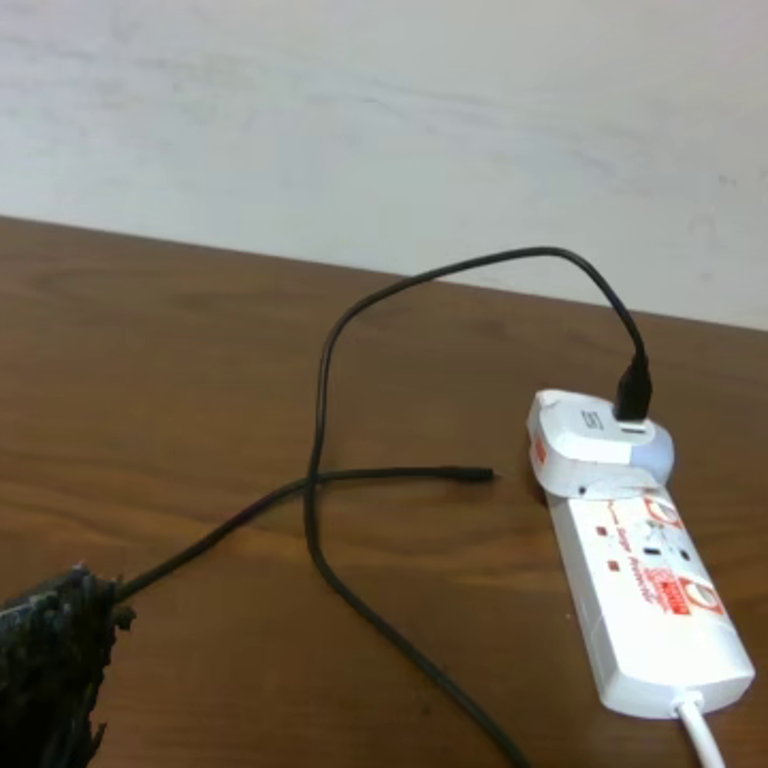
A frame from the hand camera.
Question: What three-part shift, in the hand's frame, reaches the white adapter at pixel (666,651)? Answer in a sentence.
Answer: For the jaws to reach the white adapter at pixel (666,651), they need to travel 3.5 in to the right, 5.6 in down and 5.3 in forward.

